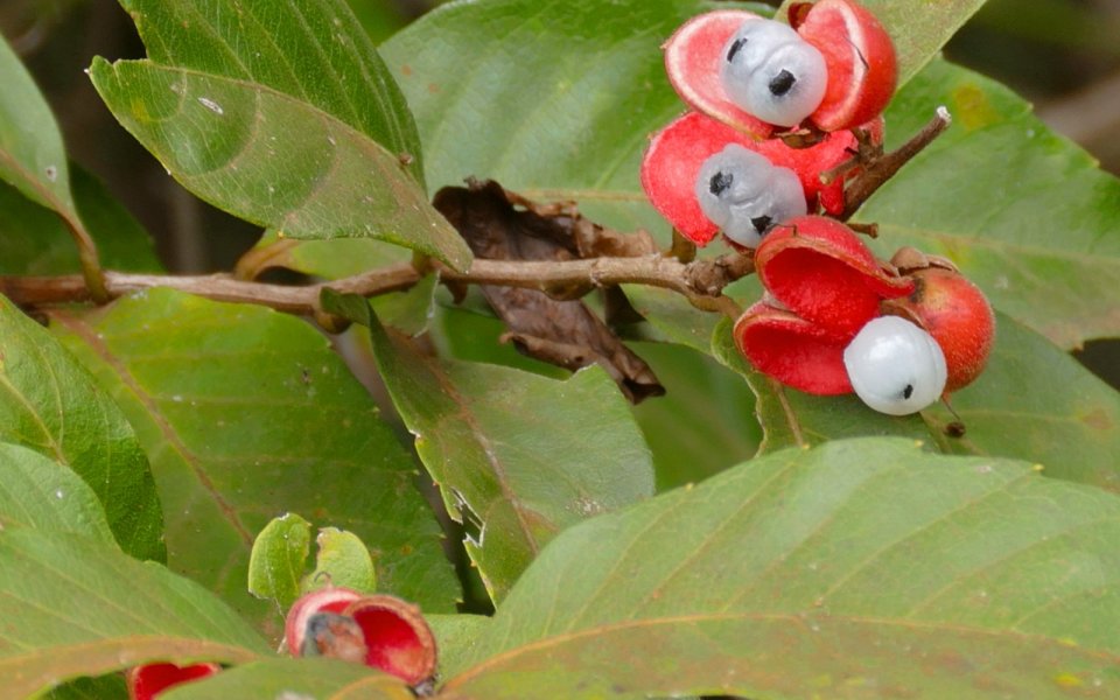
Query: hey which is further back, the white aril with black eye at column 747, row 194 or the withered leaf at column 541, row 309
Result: the withered leaf
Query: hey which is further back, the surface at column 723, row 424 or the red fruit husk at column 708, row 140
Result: the surface at column 723, row 424
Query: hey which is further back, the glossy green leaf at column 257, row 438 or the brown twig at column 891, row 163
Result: the glossy green leaf
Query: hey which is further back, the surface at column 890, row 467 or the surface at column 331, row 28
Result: the surface at column 331, row 28
